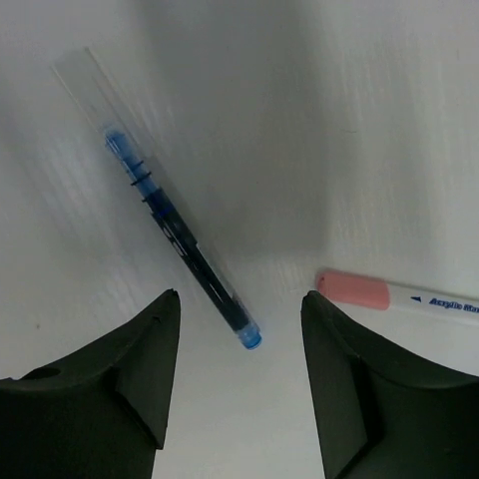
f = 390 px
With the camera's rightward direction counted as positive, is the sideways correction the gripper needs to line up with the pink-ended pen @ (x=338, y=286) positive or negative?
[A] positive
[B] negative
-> [A]
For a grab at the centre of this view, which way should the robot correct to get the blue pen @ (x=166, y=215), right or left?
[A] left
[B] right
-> [A]
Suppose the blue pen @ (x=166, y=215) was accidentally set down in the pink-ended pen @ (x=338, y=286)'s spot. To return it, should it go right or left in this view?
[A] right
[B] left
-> [B]
